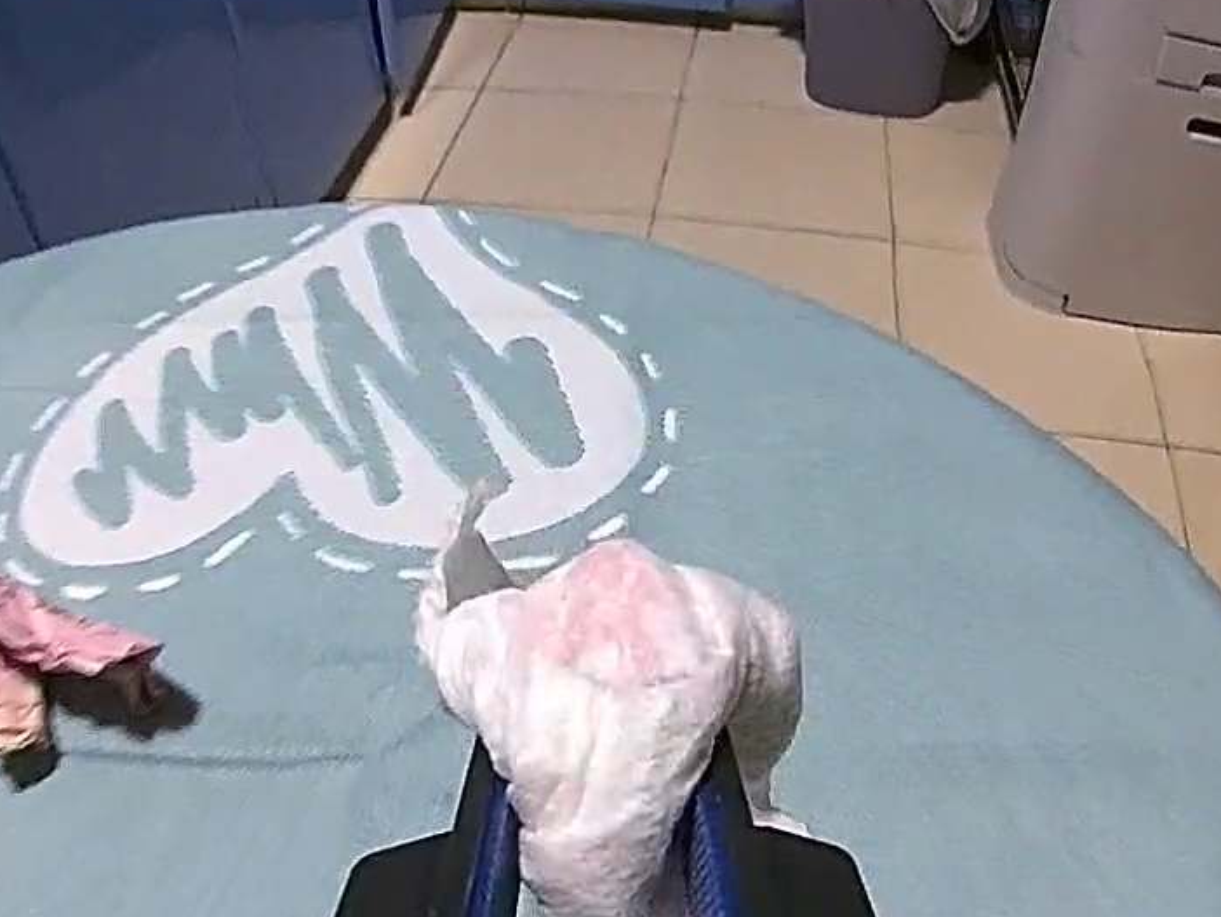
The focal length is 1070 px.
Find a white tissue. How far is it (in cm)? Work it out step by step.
Position in the image: (595, 676)
Opposite edges: (535, 893), (663, 561)
Apparent span = √((663 − 535)² + (893 − 561)²) = 356 px
Real span ≈ 3.7 cm
Distance = focal length × real span / apparent span = 1070 × 3.7 / 356 = 11.1 cm
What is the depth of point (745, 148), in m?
1.371
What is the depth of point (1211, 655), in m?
0.202
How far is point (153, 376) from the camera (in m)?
0.265
